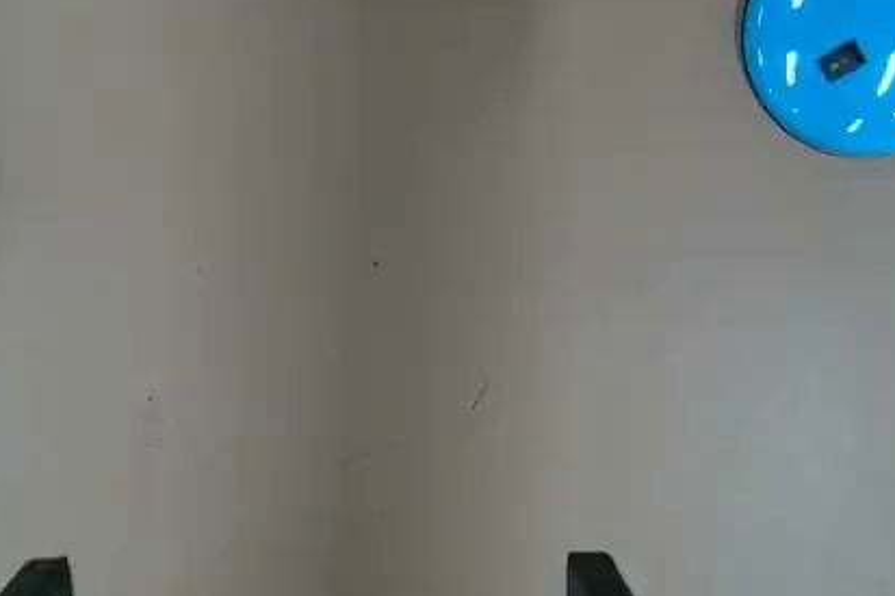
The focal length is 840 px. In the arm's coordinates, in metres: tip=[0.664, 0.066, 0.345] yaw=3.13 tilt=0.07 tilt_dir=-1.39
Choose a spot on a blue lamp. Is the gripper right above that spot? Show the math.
Blue lamp: at (870, 22)
Going straight down, the gripper lands at: (369, 332)
Offset right in the image ≈ 0.275 m
Offset up in the image ≈ 0.171 m
Image right, in the arm's axes = (cos(yaw), sin(yaw)) = (cos(3.13), sin(3.13)) = (-1.000, 0.012)
Image up, in the arm's axes = (-sin(yaw), cos(yaw)) = (-0.012, -1.000)
Move = offset right · image right + offset up · image up = 0.275 · (-1.000, 0.012) + 0.171 · (-0.012, -1.000) = (-0.277, -0.168) m
Goal = tip + move = (0.664, 0.066) + (-0.277, -0.168) = (0.387, -0.102) m
Length of the move = √((-0.277)² + (-0.168)²) = 0.324 m
Lined up (within 0.02 m)? 0.324 ≥ 0.02, so no
